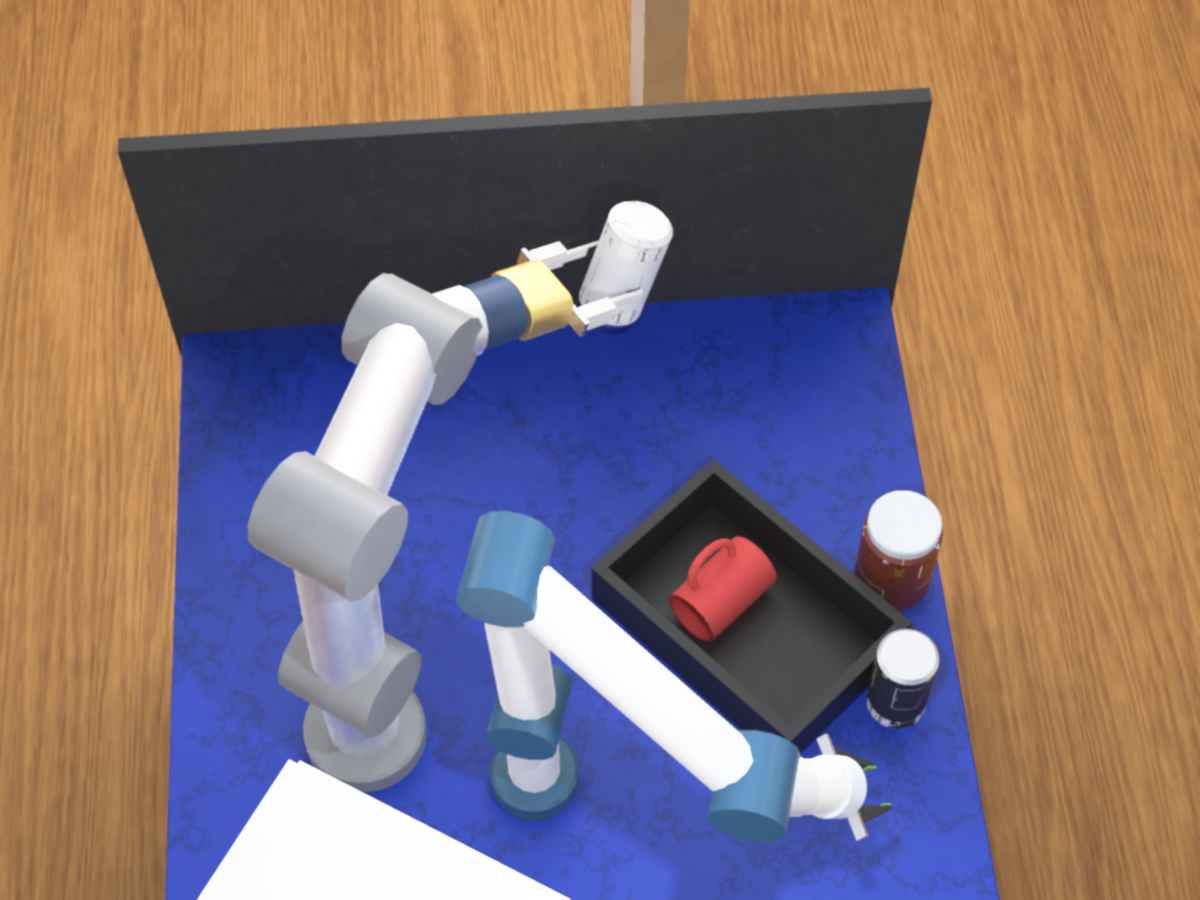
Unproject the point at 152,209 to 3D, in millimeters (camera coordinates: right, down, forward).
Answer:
(-511, -275, 2418)

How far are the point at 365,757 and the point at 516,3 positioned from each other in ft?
6.363

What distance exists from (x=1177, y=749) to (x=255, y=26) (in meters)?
2.036

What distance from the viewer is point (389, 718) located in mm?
2206

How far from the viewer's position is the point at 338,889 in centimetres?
170.7

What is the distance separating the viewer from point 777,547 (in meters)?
2.438

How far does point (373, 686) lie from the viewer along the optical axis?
213.8 cm

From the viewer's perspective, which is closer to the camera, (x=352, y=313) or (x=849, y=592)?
(x=352, y=313)

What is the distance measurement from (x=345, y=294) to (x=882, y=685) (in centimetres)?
81.8

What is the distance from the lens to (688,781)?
2.318 m

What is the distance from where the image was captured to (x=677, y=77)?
3.367 metres

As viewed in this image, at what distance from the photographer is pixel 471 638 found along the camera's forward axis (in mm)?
2410

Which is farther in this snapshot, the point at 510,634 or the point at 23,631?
the point at 23,631

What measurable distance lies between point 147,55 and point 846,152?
1.790m

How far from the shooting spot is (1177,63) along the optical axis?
3776mm

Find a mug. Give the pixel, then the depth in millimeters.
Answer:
(721, 586), 2363 millimeters

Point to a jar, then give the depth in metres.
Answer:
[900,548], 2.313 metres

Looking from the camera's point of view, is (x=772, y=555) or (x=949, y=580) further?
(x=949, y=580)

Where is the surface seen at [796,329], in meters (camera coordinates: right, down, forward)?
(0.244, -0.150, 2.630)
